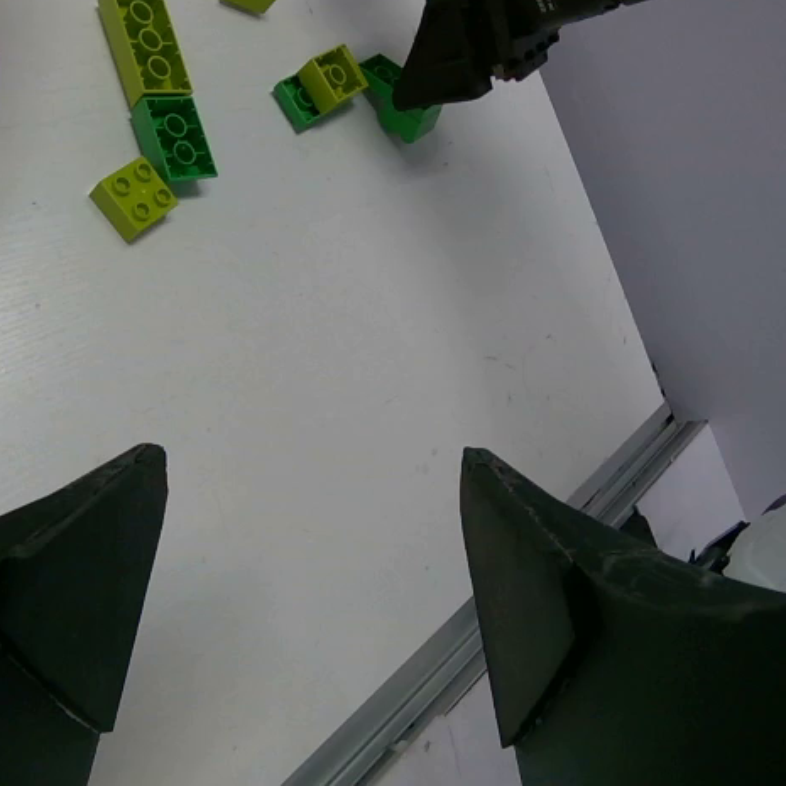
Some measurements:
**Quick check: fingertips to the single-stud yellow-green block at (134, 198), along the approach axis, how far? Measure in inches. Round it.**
9 in

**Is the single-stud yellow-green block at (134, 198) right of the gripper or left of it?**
Left

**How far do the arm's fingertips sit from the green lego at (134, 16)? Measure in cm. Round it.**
33 cm

